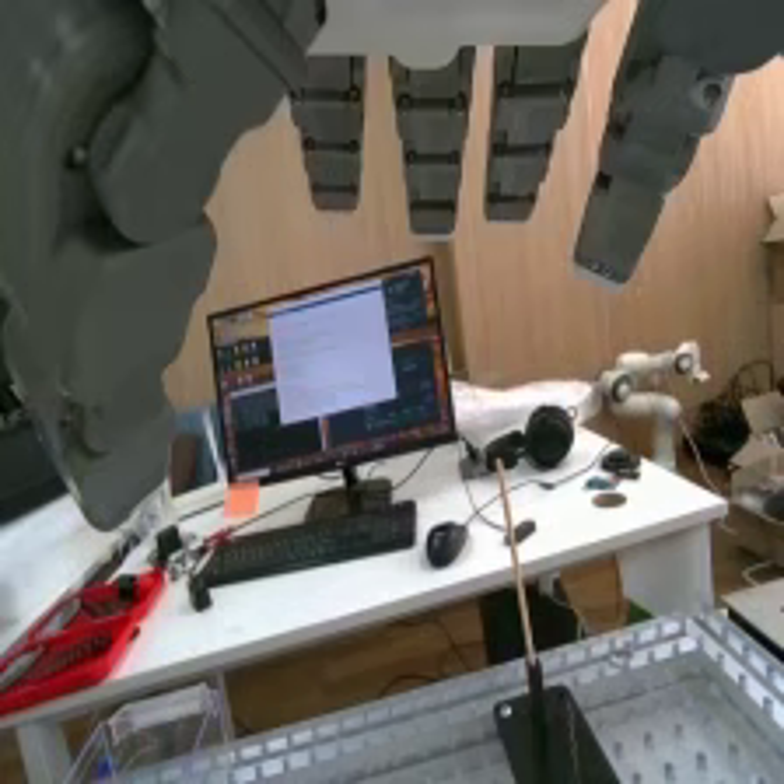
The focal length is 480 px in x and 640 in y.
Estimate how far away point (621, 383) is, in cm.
251.6
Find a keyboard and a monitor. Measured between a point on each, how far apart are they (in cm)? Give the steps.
Keyboard: at (267, 554), depth ~ 95.4 cm
Monitor: at (348, 372), depth ~ 110.4 cm
Gap across the image ~ 31.3 cm
Depth gap = 110.4 - 95.4 = 15.0 cm
Total distance = sqrt(gap across the image**2 + depth gap**2) = sqrt(31.3**2 + 15.0**2) = 34.7 cm
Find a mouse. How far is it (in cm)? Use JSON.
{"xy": [446, 540], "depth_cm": 81.1}
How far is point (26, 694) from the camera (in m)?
0.703
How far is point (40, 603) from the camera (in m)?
1.018
